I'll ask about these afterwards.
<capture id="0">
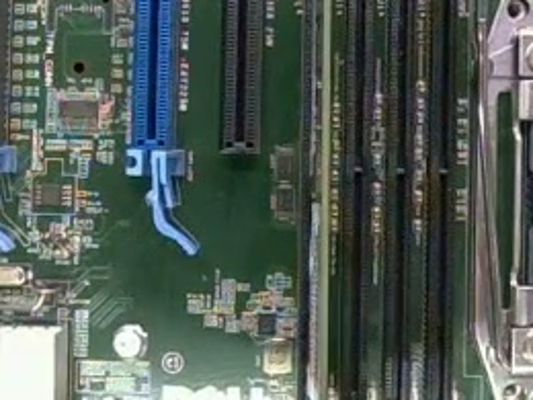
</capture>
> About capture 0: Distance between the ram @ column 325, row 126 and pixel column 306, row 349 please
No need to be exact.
roughly 5 cm
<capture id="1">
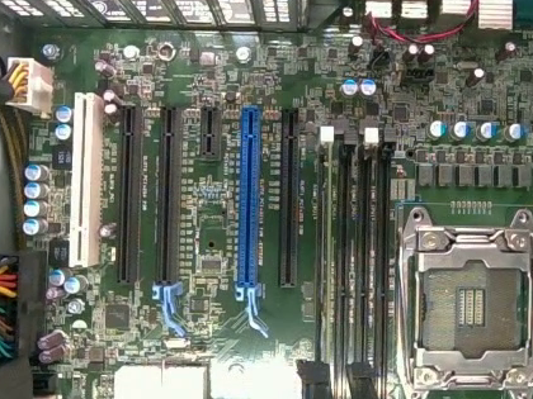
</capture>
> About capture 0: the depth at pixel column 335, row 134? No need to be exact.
20 cm, roughly.
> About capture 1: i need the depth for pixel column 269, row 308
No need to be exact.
The camera is 26 cm from pixel column 269, row 308.
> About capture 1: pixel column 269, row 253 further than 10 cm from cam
Yes.
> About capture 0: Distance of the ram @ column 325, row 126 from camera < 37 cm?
Yes.
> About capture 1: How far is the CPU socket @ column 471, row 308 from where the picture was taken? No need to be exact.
About 25 cm from the camera.
